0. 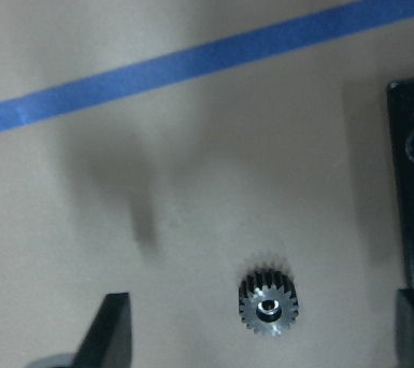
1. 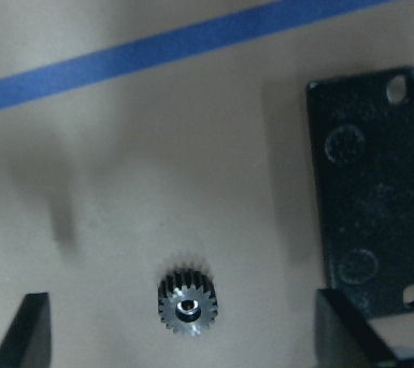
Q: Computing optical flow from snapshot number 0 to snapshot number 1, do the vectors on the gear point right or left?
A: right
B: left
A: B: left
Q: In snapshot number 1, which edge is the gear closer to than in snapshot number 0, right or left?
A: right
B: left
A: B: left
